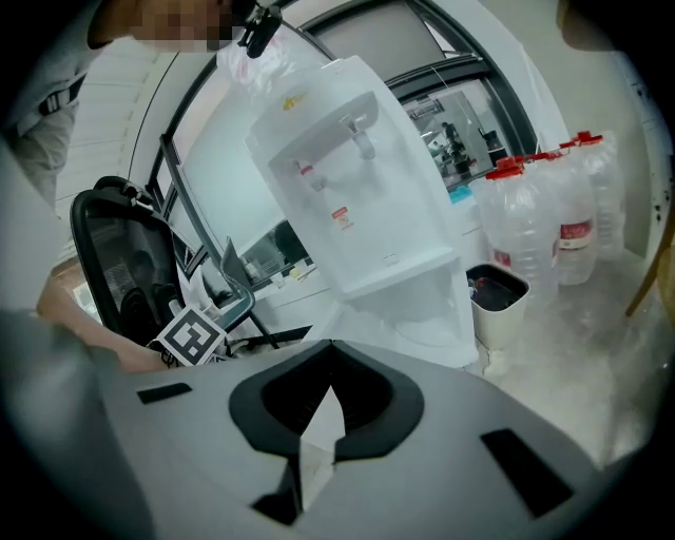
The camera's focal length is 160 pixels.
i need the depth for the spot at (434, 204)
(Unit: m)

Depth: 0.25 metres.

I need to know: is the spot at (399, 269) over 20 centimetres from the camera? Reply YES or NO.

YES

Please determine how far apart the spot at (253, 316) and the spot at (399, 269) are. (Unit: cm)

Around 82 centimetres.

